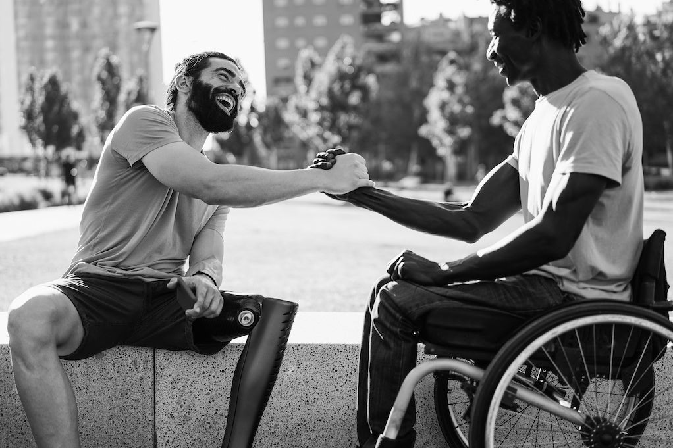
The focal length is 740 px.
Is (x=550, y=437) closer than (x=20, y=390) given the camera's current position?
No

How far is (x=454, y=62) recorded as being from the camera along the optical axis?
5450cm

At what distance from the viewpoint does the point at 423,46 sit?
232 feet

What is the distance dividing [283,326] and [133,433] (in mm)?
913

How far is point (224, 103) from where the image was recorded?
3088mm

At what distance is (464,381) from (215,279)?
3.52 ft

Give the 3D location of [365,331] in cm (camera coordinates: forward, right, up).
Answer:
(245, 10, -36)

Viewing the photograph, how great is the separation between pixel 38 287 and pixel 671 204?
2594 cm

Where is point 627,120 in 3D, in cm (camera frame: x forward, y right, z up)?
(215, 85, 30)

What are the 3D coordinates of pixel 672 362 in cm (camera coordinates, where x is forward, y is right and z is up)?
(289, 132, -55)

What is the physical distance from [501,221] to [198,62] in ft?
4.61

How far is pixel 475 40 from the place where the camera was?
5962 centimetres

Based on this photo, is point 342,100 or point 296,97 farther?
point 296,97

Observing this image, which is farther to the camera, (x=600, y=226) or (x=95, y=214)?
(x=95, y=214)

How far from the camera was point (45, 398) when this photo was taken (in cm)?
244

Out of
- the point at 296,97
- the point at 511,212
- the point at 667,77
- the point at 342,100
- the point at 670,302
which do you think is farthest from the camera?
the point at 296,97

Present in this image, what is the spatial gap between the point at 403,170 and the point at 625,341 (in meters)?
73.3

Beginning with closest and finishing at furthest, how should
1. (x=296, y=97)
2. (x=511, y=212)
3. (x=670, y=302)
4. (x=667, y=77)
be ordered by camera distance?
(x=670, y=302) → (x=511, y=212) → (x=667, y=77) → (x=296, y=97)

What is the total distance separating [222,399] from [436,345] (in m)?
1.12

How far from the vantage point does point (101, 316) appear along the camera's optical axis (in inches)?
106

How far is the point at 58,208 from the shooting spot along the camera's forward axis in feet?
84.6

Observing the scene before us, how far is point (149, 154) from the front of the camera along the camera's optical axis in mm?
2775

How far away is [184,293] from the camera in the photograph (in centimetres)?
259
